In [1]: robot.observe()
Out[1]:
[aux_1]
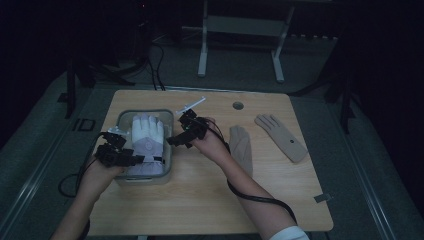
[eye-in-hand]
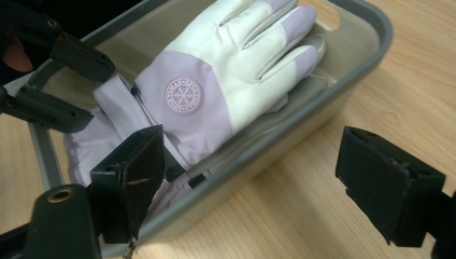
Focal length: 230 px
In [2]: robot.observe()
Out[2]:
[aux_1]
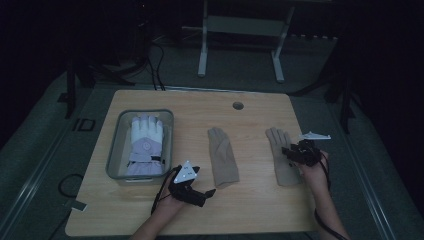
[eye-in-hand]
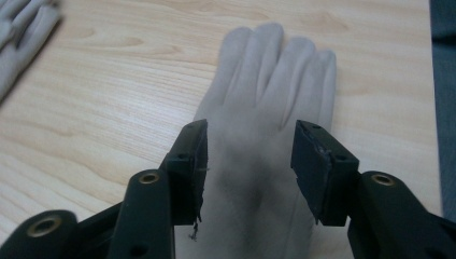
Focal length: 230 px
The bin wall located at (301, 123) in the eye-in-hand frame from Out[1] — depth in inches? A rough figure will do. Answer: Seen from the camera, the bin wall located at (301, 123) in the eye-in-hand frame from Out[1] lies at a depth of 6 inches.
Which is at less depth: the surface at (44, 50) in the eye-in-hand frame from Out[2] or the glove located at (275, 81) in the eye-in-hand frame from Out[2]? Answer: The nearer to the camera, of the surface at (44, 50) in the eye-in-hand frame from Out[2] and the glove located at (275, 81) in the eye-in-hand frame from Out[2], is the glove located at (275, 81) in the eye-in-hand frame from Out[2].
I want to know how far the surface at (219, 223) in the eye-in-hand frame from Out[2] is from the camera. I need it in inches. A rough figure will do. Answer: The depth of the surface at (219, 223) in the eye-in-hand frame from Out[2] is 5 inches.
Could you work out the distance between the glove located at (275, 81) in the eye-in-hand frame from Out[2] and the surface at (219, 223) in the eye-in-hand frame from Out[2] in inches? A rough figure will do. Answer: Measured point to point, the glove located at (275, 81) in the eye-in-hand frame from Out[2] and the surface at (219, 223) in the eye-in-hand frame from Out[2] are 4 inches apart.
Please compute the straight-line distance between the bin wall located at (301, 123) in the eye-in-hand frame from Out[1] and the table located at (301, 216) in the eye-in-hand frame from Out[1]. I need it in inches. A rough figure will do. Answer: The bin wall located at (301, 123) in the eye-in-hand frame from Out[1] and the table located at (301, 216) in the eye-in-hand frame from Out[1] sit about 4 inches from each other.
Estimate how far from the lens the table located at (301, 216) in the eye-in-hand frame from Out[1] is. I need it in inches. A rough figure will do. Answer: The camera sees the table located at (301, 216) in the eye-in-hand frame from Out[1] at a depth of 8 inches.
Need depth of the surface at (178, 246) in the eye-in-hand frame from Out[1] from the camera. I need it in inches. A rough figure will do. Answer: The camera is separated from the surface at (178, 246) in the eye-in-hand frame from Out[1] by 8 inches.
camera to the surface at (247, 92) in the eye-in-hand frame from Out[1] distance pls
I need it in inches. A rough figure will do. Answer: The range from the camera to the surface at (247, 92) in the eye-in-hand frame from Out[1] is 7 inches.
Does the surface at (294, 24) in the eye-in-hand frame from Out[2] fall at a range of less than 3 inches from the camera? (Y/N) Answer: N
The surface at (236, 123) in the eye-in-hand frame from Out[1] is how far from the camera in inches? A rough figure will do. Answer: The surface at (236, 123) in the eye-in-hand frame from Out[1] is at a depth of 7 inches.
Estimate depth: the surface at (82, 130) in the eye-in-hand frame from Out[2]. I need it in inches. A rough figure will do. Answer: The photo places the surface at (82, 130) in the eye-in-hand frame from Out[2] at a depth of 6 inches.
